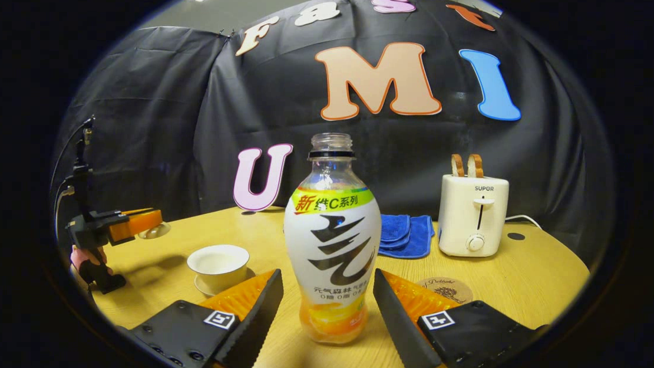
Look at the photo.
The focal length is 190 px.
- Can you estimate how far the round cork coaster seen at (446, 288) is from the spot at pixel (301, 101)? Measure in millimeters. Digits only.
= 763
- Could you work out the distance between the spot at pixel (456, 135) and the spot at pixel (319, 231)? Measure in millimeters. Digits only.
= 593
- What is the true 3D distance from the spot at pixel (249, 304) to the spot at pixel (256, 68)? Measure in millimeters. Digits only.
= 1032
- how far away is the spot at pixel (488, 187) from the spot at pixel (454, 188)
Measure in millimeters. Digits only.
= 65
- the camera and the round cork coaster seen at (446, 288) more than 90 mm apart? Return a boolean.
= True
- Tell which is farther away: the spot at pixel (454, 188) or the spot at pixel (301, 101).
= spot at pixel (301, 101)
